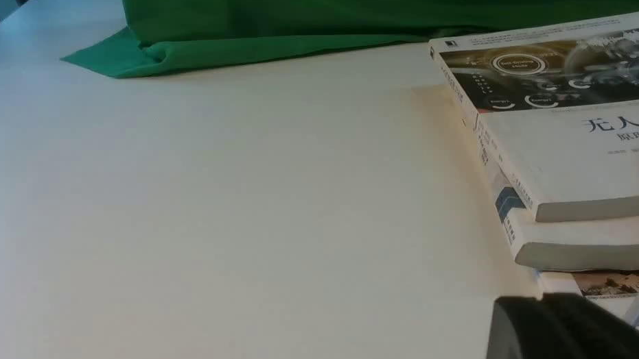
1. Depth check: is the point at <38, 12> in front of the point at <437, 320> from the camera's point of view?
No
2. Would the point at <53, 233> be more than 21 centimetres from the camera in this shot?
Yes
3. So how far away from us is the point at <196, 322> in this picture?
Around 29.1 centimetres
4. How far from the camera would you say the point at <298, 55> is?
Around 54.5 centimetres
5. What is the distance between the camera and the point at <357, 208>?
Around 35.7 centimetres
